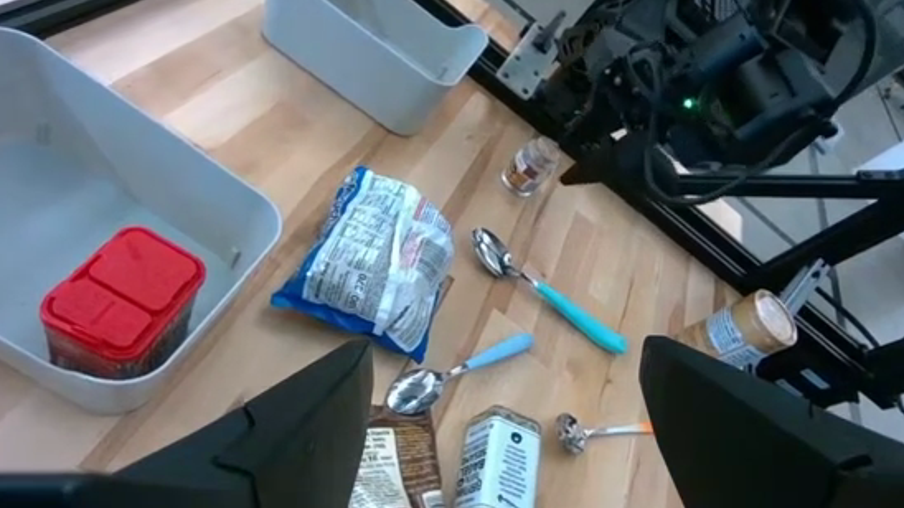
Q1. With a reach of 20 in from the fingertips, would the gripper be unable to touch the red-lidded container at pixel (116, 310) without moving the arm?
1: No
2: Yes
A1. 1

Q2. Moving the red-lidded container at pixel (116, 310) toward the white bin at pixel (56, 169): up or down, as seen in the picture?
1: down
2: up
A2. 2

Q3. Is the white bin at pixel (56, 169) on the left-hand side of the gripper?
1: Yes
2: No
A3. 1

